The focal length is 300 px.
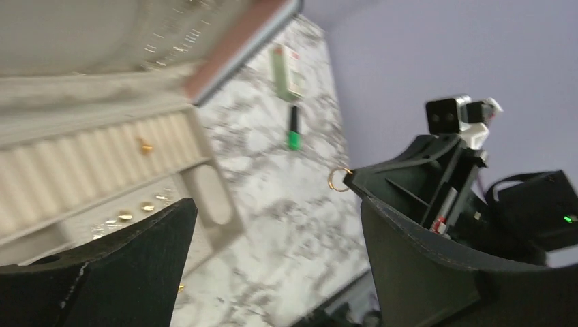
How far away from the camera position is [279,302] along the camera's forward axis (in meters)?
0.50

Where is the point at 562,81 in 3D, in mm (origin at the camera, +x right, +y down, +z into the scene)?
(570, -180, 615)

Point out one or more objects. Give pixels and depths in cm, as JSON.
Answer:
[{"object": "white-green packet", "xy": [285, 68], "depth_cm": 62.1}, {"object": "green marker", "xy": [292, 129], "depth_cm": 63.2}]

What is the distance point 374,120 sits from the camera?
0.85 metres

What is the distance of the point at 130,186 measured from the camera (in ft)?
0.90

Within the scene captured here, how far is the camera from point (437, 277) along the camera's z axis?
0.241 feet

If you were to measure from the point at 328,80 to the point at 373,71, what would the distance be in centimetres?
13.2

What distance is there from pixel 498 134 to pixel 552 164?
0.388 ft

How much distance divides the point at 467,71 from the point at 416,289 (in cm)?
79.1

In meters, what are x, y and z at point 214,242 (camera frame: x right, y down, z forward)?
(-0.086, 0.083, 0.325)

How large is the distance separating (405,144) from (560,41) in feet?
1.23

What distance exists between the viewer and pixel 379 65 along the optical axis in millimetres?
841

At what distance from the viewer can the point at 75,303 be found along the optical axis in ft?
0.21

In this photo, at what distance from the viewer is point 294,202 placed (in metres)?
0.60

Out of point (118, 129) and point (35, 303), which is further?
point (118, 129)

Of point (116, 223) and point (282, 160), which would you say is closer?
point (116, 223)

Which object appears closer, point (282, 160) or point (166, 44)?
point (166, 44)

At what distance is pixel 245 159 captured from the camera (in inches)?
19.99
